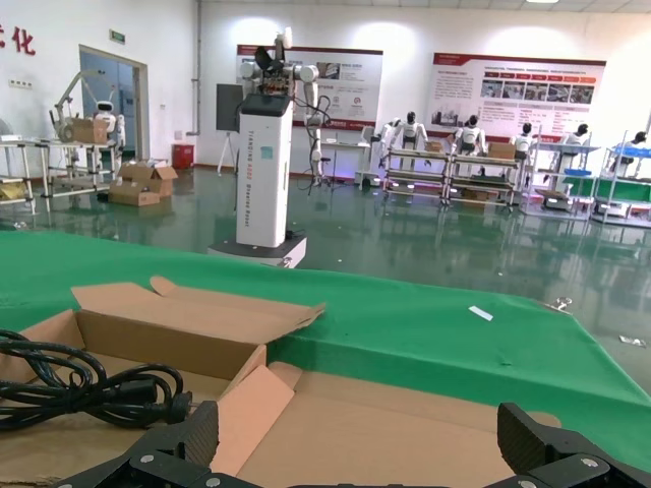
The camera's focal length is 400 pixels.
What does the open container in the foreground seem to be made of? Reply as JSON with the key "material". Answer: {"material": "cardboard"}
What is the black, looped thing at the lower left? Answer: It is a bundle of black cable.
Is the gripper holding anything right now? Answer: No, its two dark fingers are apart with nothing held between them.
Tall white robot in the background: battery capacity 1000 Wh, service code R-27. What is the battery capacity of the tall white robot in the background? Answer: 1000 Wh
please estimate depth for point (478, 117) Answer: 20 ft or so.
